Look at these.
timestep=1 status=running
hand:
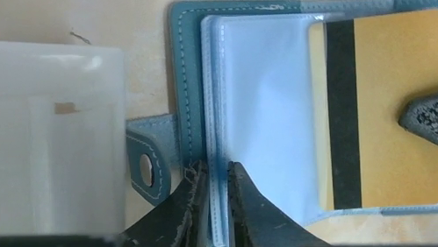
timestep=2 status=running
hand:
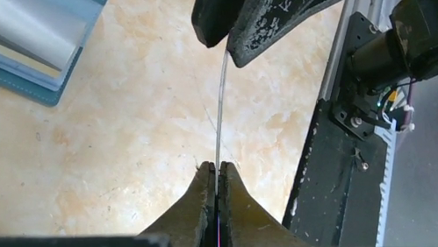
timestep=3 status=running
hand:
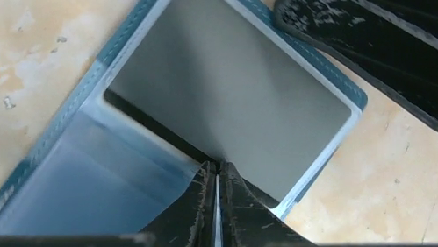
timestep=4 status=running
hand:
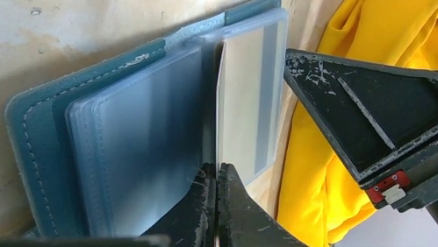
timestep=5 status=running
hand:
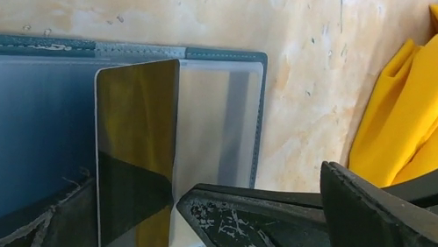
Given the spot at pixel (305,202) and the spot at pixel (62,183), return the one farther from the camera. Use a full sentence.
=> Measured from the camera, the farther of the spot at pixel (305,202) and the spot at pixel (62,183) is the spot at pixel (305,202).
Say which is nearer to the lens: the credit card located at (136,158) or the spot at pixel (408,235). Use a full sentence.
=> The credit card located at (136,158) and the spot at pixel (408,235) differ in depth, and the closer of them is the spot at pixel (408,235).
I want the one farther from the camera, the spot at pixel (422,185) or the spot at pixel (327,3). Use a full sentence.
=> Of the pair the spot at pixel (422,185) and the spot at pixel (327,3), the one farther out is the spot at pixel (327,3).
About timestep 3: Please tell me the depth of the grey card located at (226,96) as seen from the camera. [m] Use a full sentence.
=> The depth of the grey card located at (226,96) is 0.151 m.
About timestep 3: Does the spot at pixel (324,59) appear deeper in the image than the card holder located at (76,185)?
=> yes
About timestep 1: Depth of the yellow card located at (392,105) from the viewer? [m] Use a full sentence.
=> The yellow card located at (392,105) has a depth from the camera of 0.161 m.
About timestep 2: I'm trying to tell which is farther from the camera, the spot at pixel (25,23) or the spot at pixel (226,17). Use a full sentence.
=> Of the spot at pixel (25,23) and the spot at pixel (226,17), the one sitting further away is the spot at pixel (25,23).
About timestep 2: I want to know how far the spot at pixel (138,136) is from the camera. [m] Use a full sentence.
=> The spot at pixel (138,136) appears at a camera distance of 0.310 m.
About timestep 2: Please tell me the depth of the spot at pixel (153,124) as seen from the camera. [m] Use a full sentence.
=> The distance between the lens and the spot at pixel (153,124) is 0.320 m.
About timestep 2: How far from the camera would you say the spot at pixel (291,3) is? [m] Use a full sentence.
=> The spot at pixel (291,3) lies at roughly 0.108 m from the camera.
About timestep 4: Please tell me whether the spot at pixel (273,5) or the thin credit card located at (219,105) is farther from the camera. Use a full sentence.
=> Between the spot at pixel (273,5) and the thin credit card located at (219,105), the one lying at greater depth is the spot at pixel (273,5).
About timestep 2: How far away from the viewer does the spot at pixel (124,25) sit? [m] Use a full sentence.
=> The scene depth at the spot at pixel (124,25) is 0.336 m.
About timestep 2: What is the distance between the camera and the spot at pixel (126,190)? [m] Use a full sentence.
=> As far as I can tell, the spot at pixel (126,190) is 0.289 m from the camera.
